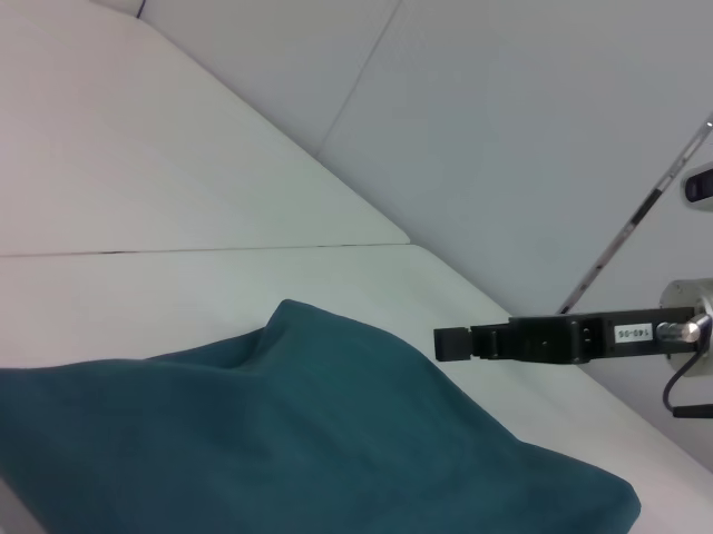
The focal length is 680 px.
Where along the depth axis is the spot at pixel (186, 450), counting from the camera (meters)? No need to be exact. It's 0.31 m away.
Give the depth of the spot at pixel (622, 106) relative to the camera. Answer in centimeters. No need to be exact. Around 73 cm.
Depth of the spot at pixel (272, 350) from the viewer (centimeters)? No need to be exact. 41 cm, roughly.
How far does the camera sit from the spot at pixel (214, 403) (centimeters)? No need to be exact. It's roughly 34 cm from the lens.
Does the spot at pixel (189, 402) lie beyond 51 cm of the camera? No
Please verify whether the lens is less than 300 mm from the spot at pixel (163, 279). No
